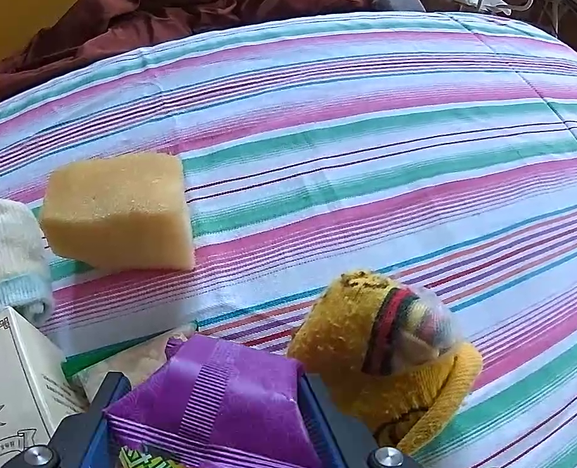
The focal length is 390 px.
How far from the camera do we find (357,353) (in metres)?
0.122

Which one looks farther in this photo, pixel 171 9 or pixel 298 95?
pixel 171 9

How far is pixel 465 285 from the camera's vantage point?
18.6 centimetres

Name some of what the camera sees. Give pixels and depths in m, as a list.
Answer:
- purple packet (220,404): 0.089 m
- yellow sponge block (119,212): 0.139 m
- striped cloth (410,138): 0.245 m

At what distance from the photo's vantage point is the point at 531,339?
16.9 centimetres

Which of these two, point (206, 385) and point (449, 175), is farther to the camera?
point (449, 175)

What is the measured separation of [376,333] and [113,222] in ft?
0.342

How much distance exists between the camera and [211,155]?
0.228m

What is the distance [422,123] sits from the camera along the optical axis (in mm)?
255

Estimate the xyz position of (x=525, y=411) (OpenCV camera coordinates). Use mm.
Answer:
(118, 78, 148)

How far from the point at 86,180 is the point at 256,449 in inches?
4.97

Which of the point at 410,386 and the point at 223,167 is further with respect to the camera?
the point at 223,167

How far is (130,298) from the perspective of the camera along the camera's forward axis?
0.569 ft

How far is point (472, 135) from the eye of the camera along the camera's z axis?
9.96 inches

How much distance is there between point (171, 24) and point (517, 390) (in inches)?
19.06

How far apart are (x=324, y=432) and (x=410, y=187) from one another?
0.550ft

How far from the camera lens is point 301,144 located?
23.6 centimetres

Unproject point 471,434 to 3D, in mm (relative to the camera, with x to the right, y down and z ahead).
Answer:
(85, 84, 142)
